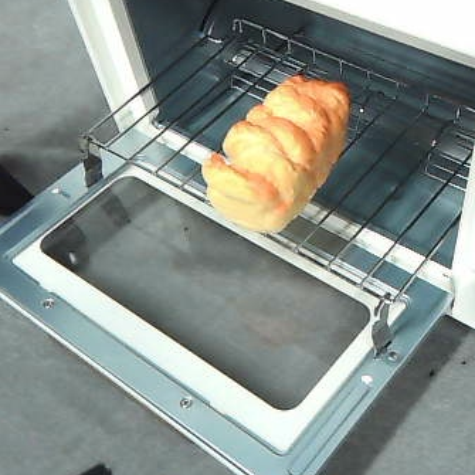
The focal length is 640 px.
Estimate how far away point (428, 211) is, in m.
0.45
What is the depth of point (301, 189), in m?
0.36
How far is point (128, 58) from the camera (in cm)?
43.8
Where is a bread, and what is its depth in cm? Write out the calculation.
Location: (282, 151)
Edges: (227, 218), (335, 83)
Apparent size = √((335 - 227)² + (218 - 83)²) = 173 px
True size ≈ 10.5 cm
Distance = focal length · true size / apparent size = 640 · 10.5 / 173 = 38.8 cm
